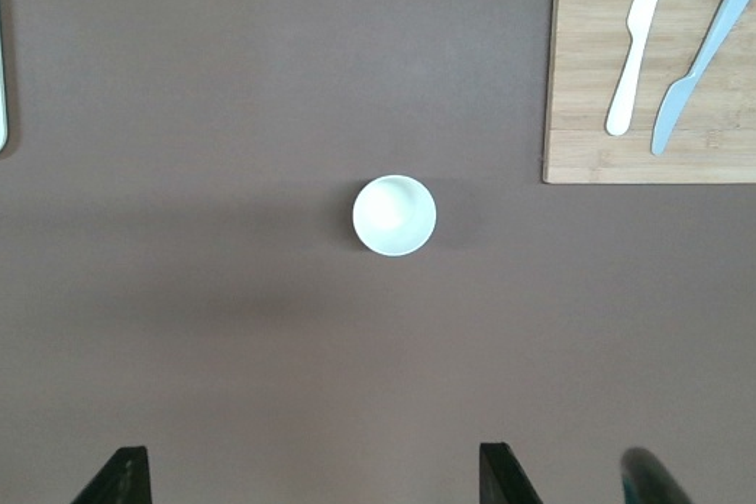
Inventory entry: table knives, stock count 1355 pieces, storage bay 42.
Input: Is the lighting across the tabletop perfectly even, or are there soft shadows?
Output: There are soft shadows
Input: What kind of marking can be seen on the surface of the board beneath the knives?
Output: The board shows a natural wood-like grain.
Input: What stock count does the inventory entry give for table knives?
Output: The entry gives a stock count of 1355 pieces.
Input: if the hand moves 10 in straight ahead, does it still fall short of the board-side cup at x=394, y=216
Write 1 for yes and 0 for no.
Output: 1
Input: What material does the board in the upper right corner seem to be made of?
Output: It seems to be made of light wood or bamboo.
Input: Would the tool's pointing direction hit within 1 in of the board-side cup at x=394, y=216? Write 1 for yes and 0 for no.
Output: 0
